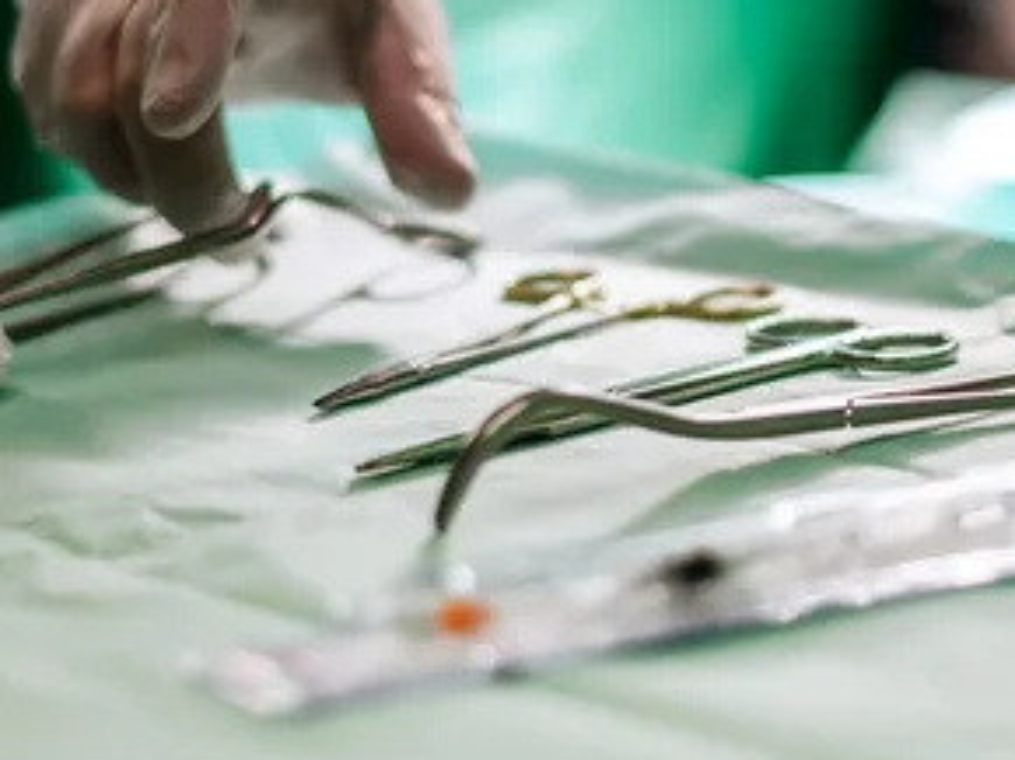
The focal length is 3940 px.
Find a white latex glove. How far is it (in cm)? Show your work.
Pixel: (229, 26)
Opposite edges: (22, 8), (446, 43)
Apparent span = sqrt((446 - 22)^2 + (43 - 8)^2) = 425 px
Real span ≈ 10.4 cm
Distance from the camera = focal length * real span / apparent span = 3940 * 10.4 / 425 = 96.4 cm
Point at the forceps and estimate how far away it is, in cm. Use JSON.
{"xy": [1002, 390], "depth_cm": 82.8}
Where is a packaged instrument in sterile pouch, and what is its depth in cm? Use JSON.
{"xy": [866, 555], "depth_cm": 73.3}
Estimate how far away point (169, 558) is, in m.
0.757
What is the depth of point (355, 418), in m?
0.846
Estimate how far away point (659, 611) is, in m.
0.710
